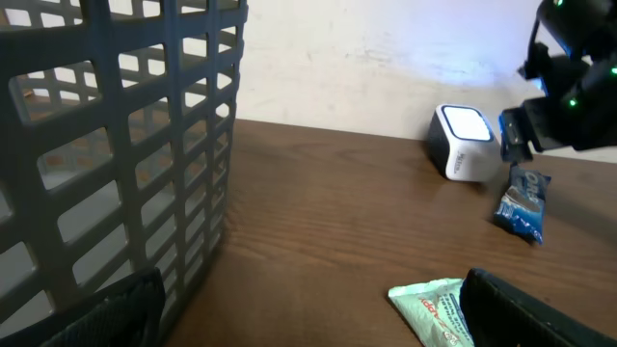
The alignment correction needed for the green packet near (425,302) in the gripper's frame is 10.1 centimetres to the right and 14.6 centimetres down.
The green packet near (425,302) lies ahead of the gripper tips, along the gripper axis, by 12.3 centimetres.
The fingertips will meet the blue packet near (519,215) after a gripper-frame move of 26.9 centimetres to the right, 15.0 centimetres down and 26.5 centimetres forward.
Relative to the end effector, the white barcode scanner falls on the right.
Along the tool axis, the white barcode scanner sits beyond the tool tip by 36.9 centimetres.
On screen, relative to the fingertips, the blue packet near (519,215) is higher.
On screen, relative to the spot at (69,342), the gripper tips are higher.
